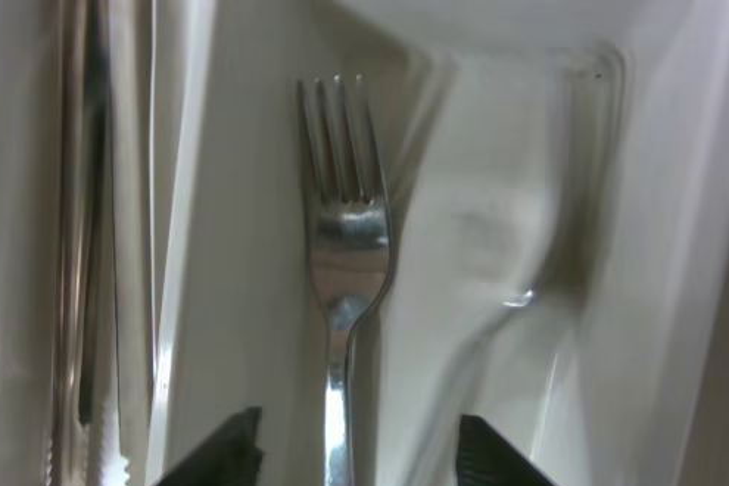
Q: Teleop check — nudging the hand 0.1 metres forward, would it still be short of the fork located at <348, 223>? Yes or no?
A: no
